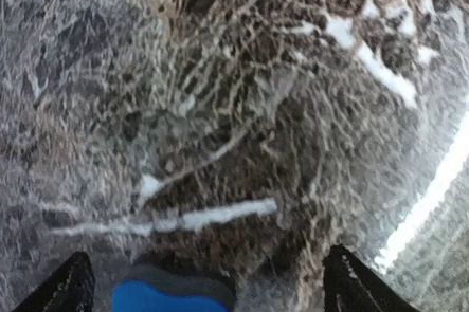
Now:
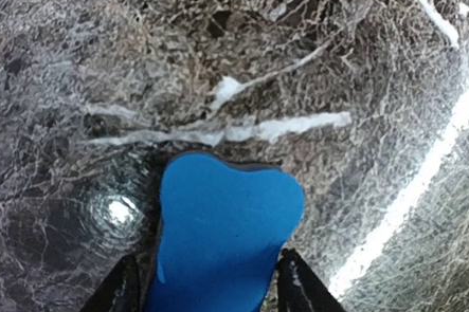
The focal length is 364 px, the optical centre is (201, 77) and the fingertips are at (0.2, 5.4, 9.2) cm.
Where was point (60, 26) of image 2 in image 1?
[7, 137]
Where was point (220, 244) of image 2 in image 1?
out of view
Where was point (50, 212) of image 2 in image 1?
[37, 282]
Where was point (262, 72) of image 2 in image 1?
[178, 169]
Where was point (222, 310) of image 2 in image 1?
out of view
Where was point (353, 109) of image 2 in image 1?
[278, 195]
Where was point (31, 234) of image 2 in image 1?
[28, 297]
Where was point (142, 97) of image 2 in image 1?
[80, 197]
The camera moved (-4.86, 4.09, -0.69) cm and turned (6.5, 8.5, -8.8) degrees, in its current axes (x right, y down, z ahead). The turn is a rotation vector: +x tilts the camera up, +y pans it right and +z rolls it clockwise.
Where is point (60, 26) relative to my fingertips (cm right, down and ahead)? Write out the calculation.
Match in image 1: (7, 137)
Lens distortion: too large to triangulate
Estimated depth: about 11.8 cm
Right of the camera: about -4.8 cm
Down from the camera: about -1.7 cm
Offset = (right, down, depth) - fingertips = (-4.8, -1.7, 11.8) - (0.2, 5.4, 9.2) = (-5.0, -7.1, 2.6) cm
Between the fingers? no
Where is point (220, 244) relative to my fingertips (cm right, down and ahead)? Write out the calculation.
Match in image 1: out of view, so can't triangulate
Estimated depth: about 8.4 cm
Right of the camera: about 0.5 cm
Down from the camera: about 4.2 cm
Offset = (right, down, depth) - fingertips = (0.5, 4.2, 8.4) - (0.2, 5.4, 9.2) = (0.3, -1.2, -0.8) cm
Between the fingers? maybe
